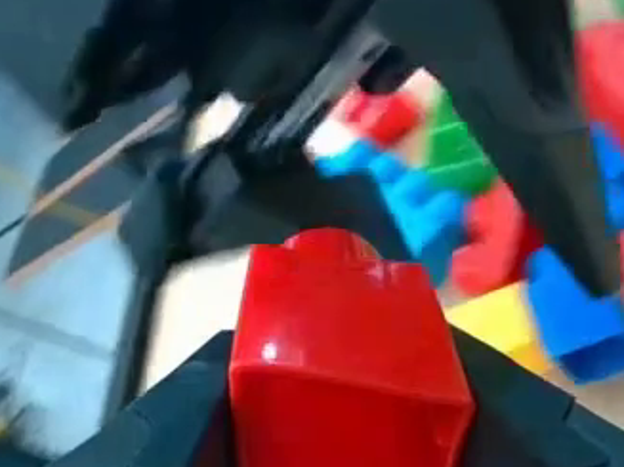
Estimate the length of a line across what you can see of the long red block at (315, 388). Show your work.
Actual size ≈ 3.1 cm
Edge pixels: (229, 377), (471, 409)
Size in the image = √((471 - 229)² + (409 - 377)²) = 244 px
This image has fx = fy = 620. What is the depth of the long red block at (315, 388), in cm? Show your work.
Depth = focal length × actual size / size in the image = 620 × 3.1 / 244 = 7.9 cm
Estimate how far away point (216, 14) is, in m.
0.157
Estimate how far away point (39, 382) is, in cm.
262.7
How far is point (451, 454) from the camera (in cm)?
8.0
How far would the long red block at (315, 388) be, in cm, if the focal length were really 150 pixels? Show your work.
Depth = focal length × actual size / size in the image = 150 × 3.1 / 244 = 1.9 cm
